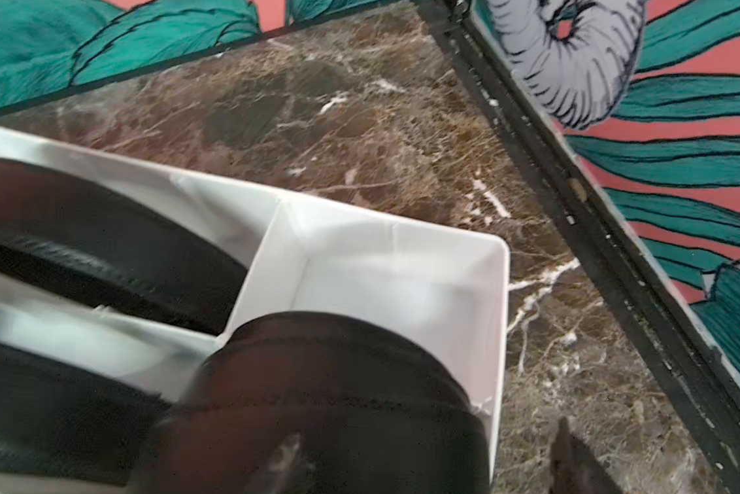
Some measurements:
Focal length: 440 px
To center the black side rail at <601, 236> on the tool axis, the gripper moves 138 millimeters to the right and 92 millimeters down.
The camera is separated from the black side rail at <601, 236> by 353 millimeters.
